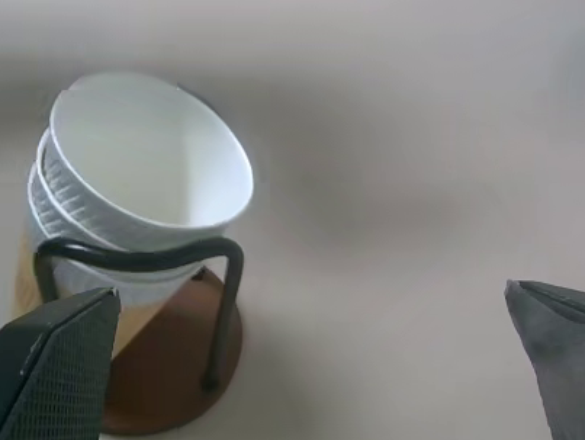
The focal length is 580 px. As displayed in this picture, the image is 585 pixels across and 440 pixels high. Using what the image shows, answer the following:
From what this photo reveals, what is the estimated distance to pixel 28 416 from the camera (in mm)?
63

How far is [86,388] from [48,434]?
0.58 inches

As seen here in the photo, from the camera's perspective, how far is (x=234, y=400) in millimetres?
269

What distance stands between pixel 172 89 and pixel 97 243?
70 mm

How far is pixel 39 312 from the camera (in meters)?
0.08

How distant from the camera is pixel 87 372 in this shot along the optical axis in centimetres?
8.3

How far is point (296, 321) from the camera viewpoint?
306mm

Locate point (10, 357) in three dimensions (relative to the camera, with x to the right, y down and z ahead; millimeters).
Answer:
(-34, 17, 67)

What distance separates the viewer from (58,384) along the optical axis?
0.235 ft

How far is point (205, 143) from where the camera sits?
0.20 meters

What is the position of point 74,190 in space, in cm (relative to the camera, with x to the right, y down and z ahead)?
(-6.3, -0.8, 16.4)

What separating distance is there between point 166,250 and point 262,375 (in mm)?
130

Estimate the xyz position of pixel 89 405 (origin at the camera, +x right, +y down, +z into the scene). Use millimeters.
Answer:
(-31, 28, 84)

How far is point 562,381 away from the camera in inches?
3.37

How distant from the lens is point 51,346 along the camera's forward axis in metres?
0.07
